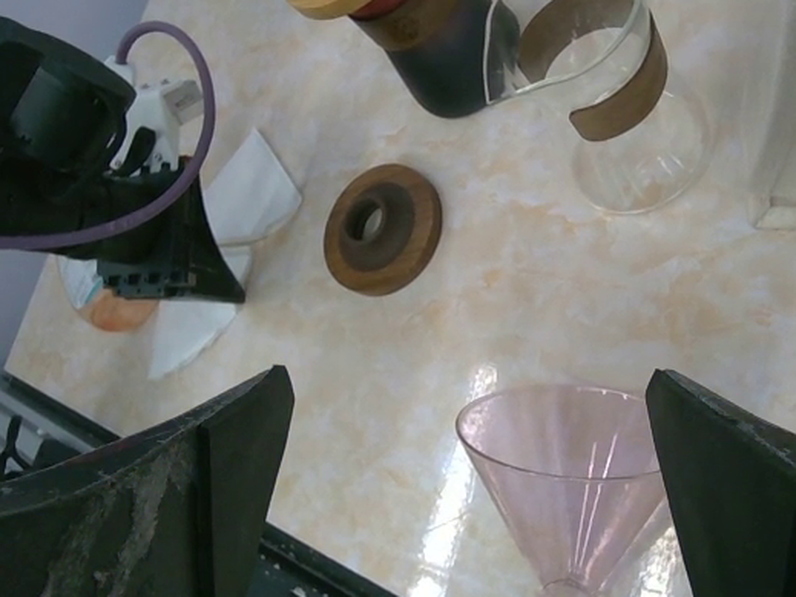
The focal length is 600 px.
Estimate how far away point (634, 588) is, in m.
0.31
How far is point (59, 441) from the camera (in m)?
0.58
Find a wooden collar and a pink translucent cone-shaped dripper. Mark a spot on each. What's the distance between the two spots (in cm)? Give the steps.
Wooden collar: pixel (408, 3), depth: about 35.0 cm
Pink translucent cone-shaped dripper: pixel (569, 479), depth: about 33.5 cm
Gap across the image: about 28.8 cm
Depth gap = 35.0 - 33.5 = 1.5 cm
Distance = sqrt(gap across the image^2 + depth gap^2) = sqrt(28.8^2 + 1.5^2) = 28.8 cm
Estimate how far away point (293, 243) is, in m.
0.49
